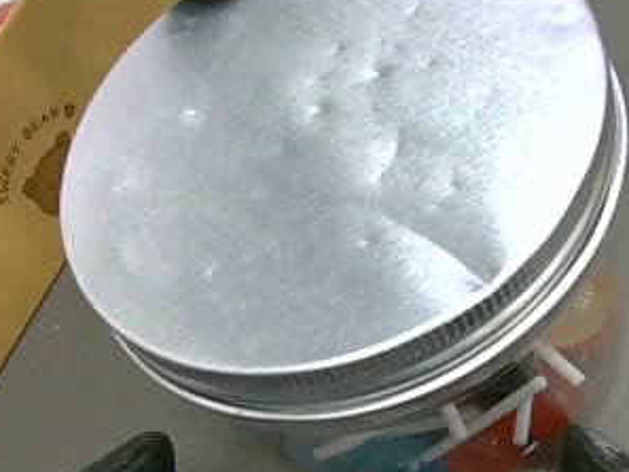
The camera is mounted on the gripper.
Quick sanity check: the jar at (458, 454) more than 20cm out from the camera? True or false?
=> false
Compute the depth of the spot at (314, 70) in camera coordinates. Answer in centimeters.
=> I'd estimate 12.3cm.
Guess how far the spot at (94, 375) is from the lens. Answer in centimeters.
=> 19.7cm, roughly.
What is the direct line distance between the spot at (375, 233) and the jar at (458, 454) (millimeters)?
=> That's roughly 41mm.
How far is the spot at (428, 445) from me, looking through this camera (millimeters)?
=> Approximately 116mm.
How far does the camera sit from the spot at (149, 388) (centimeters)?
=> I'd say 19.0cm.
